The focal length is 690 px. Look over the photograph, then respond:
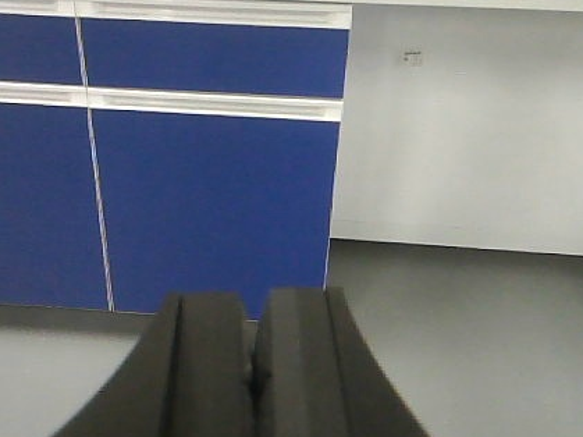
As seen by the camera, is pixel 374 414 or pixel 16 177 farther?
pixel 16 177

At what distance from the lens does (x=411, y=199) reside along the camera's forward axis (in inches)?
59.25

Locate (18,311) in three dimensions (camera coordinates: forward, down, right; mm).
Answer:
(1382, 187, -550)

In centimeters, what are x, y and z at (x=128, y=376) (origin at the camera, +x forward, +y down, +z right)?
(8.7, 2.0, -2.0)

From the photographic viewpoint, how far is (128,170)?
1.100 m

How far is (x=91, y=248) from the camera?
1.197 meters

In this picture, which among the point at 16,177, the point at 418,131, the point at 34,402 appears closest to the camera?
the point at 16,177

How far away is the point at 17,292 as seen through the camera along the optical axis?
49.94 inches

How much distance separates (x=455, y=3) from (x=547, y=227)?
0.751 m

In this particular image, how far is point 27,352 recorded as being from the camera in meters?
1.295

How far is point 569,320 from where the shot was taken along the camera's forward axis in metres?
1.395

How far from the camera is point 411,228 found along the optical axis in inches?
61.12

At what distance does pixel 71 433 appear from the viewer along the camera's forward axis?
0.249 feet

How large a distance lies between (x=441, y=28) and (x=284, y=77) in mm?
437

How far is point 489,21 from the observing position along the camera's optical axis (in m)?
1.273

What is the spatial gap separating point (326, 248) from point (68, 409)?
0.527 meters

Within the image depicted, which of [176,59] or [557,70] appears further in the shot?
[557,70]

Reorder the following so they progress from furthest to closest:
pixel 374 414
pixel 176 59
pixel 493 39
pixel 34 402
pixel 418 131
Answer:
pixel 418 131 > pixel 493 39 > pixel 34 402 > pixel 176 59 > pixel 374 414

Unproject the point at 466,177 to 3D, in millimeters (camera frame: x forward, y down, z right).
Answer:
(1463, -87, 365)

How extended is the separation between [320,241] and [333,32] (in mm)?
362

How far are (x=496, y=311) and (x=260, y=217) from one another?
55.7 cm

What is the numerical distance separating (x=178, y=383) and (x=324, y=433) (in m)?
0.021

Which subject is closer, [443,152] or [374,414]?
[374,414]
